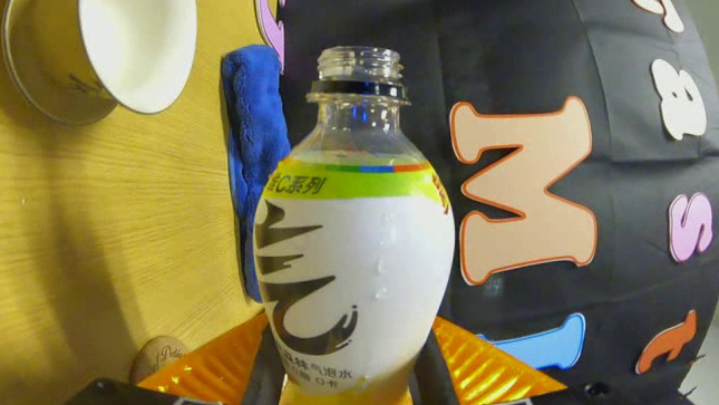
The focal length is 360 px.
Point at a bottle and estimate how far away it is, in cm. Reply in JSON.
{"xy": [350, 215], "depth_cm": 8.2}
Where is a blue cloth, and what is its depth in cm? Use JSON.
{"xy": [256, 141], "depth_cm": 47.2}
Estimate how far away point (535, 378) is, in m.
0.077
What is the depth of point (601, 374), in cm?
68.7
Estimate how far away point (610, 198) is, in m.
0.710
